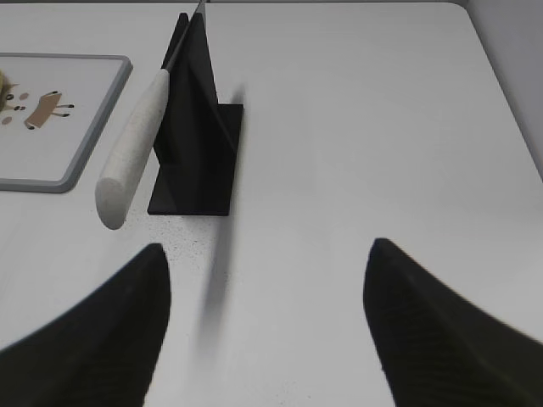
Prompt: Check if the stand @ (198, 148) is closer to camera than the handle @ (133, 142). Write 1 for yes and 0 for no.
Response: 0

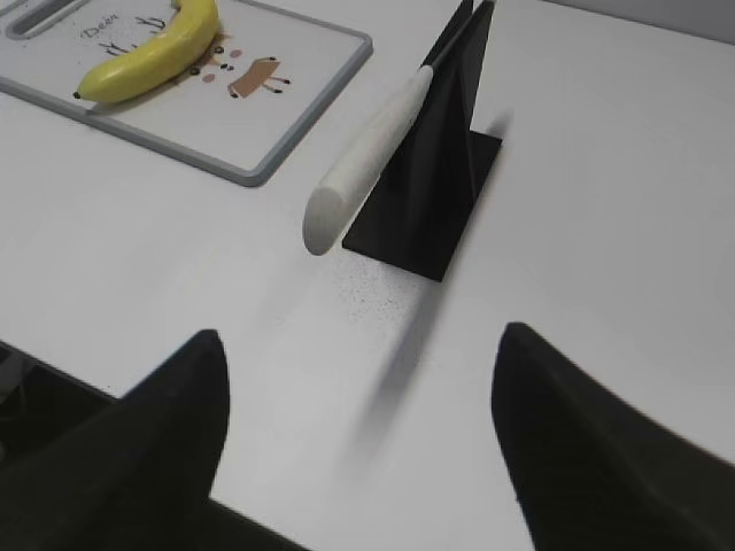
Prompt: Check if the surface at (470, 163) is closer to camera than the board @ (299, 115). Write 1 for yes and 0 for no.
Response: 1

